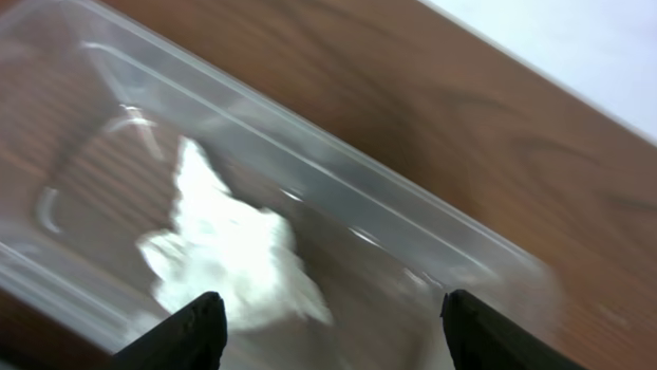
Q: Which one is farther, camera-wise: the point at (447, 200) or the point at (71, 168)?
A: The point at (447, 200)
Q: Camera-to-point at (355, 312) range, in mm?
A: 256 mm
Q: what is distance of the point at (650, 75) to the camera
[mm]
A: 319 mm
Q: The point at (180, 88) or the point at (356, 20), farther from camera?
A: The point at (356, 20)
